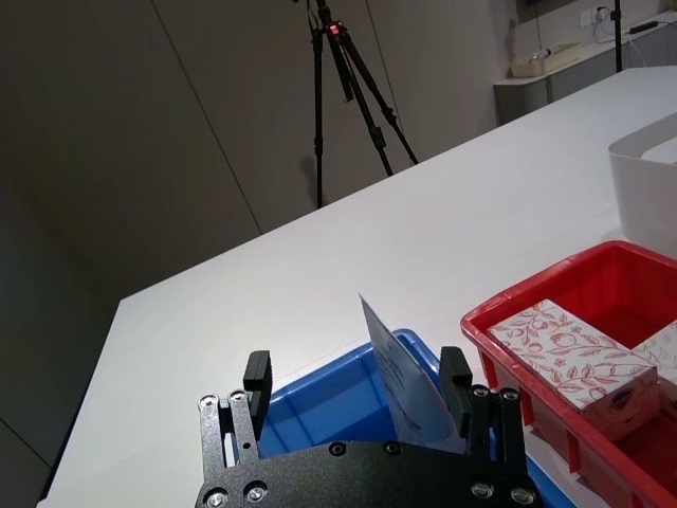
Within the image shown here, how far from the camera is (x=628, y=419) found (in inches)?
12.24

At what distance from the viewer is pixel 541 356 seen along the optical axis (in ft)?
1.06

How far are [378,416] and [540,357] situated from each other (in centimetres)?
16.1

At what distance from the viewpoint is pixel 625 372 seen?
0.958 feet

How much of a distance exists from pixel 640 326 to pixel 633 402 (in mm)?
142

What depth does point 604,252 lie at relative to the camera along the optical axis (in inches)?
16.17

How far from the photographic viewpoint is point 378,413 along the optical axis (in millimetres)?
401

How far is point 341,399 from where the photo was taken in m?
0.39

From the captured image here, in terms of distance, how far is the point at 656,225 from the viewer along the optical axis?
0.46m

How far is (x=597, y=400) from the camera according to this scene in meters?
0.28

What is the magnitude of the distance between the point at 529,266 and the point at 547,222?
0.10 m

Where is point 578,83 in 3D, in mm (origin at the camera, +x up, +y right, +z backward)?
(1022, 1395, -2397)

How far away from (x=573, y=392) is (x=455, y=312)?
0.787ft

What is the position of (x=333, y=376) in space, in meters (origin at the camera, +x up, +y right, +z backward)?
(-0.110, -0.004, -0.388)

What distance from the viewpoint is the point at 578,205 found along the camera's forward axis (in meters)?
0.63

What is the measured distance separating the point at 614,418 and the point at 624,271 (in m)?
0.17

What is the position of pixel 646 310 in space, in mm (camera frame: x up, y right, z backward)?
(-51, 305, -408)

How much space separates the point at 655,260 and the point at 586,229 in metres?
0.23
